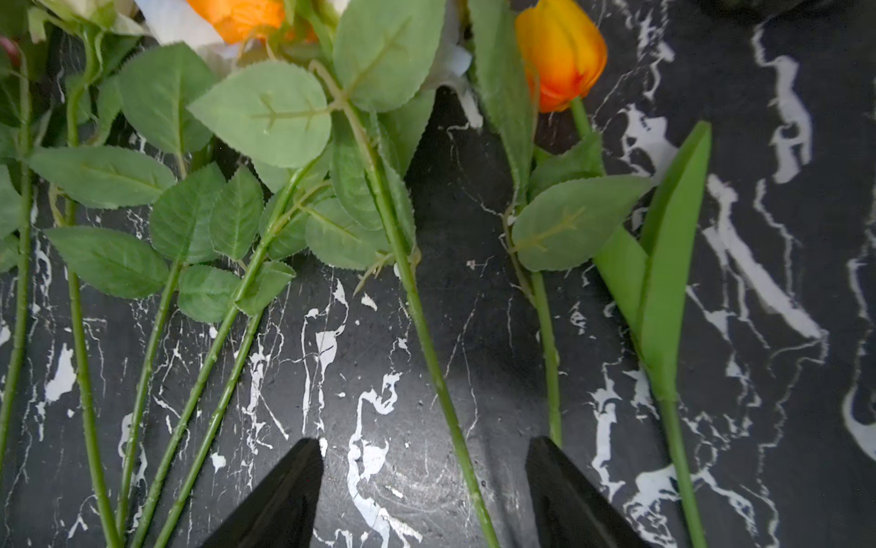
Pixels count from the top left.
Work out how the tool tip must move in its own frame to touch the orange tulip at (x=561, y=42).
Answer: 5.4 cm to the right, 11.2 cm up and 8.9 cm forward
